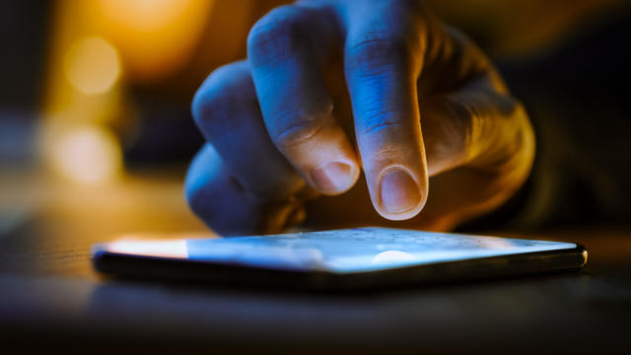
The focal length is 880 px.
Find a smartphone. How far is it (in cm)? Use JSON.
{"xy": [336, 258], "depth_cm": 23.7}
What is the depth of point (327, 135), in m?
0.322
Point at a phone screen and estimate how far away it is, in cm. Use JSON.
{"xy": [334, 250], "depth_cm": 25.1}
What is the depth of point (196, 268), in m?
0.234
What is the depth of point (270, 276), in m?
0.226
